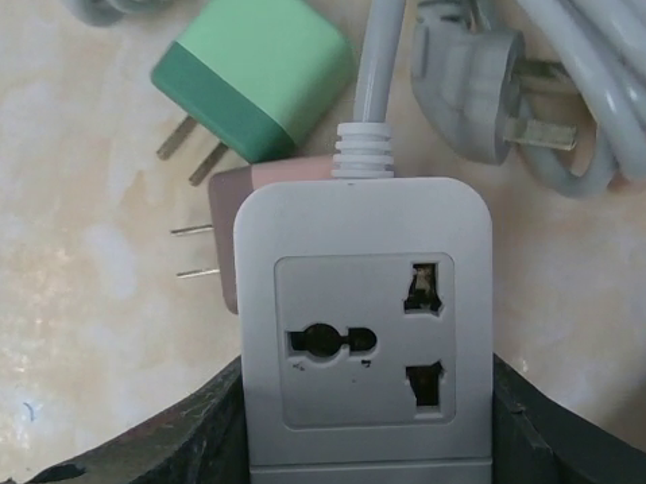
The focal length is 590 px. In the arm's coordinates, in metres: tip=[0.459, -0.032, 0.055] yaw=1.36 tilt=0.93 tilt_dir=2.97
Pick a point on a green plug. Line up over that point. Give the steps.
Green plug: pixel (252, 72)
Spot straight below the gripper: (378, 359)
Error right in the picture ≈ -0.036 m
Error up in the picture ≈ 0.078 m
Picture right, in the arm's axes = (cos(yaw), sin(yaw)) = (cos(1.36), sin(1.36)) = (0.209, 0.978)
Picture up, in the arm's axes = (-sin(yaw), cos(yaw)) = (-0.978, 0.209)
Move = error right * picture right + error up * picture up = -0.036 * (0.209, 0.978) + 0.078 * (-0.978, 0.209) = (-0.084, -0.019) m
Goal = tip + move = (0.459, -0.032) + (-0.084, -0.019) = (0.375, -0.051) m
Length of the move = sqrt((-0.084)^2 + (-0.019)^2) = 0.086 m
Already lined up (within 0.02 m)? 0.086 >= 0.02, so no
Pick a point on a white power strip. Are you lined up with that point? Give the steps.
White power strip: pixel (363, 254)
Spot straight below the gripper: (378, 359)
Error right in the picture ≈ -0.001 m
Error up in the picture ≈ 0.022 m
Picture right, in the arm's axes = (cos(yaw), sin(yaw)) = (cos(1.36), sin(1.36)) = (0.209, 0.978)
Picture up, in the arm's axes = (-sin(yaw), cos(yaw)) = (-0.978, 0.209)
Move = error right * picture right + error up * picture up = -0.001 * (0.209, 0.978) + 0.022 * (-0.978, 0.209) = (-0.022, 0.004) m
Goal = tip + move = (0.459, -0.032) + (-0.022, 0.004) = (0.437, -0.028) m
Length of the move = sqrt((-0.022)^2 + 0.004^2) = 0.022 m
Lined up (within 0.02 m)? 0.022 >= 0.02, so no
